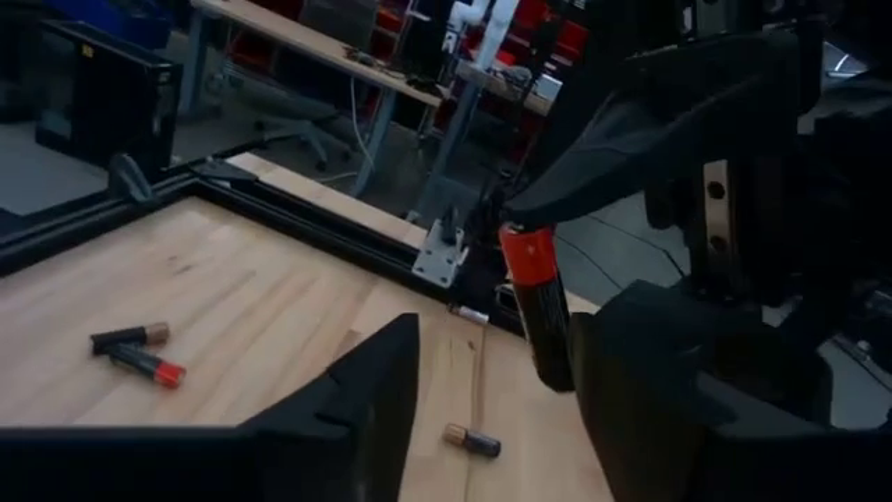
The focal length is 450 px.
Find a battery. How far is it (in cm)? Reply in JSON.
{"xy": [527, 244], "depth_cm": 12.0}
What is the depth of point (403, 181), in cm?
310.5
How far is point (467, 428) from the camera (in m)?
0.40
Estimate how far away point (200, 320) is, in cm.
38.4
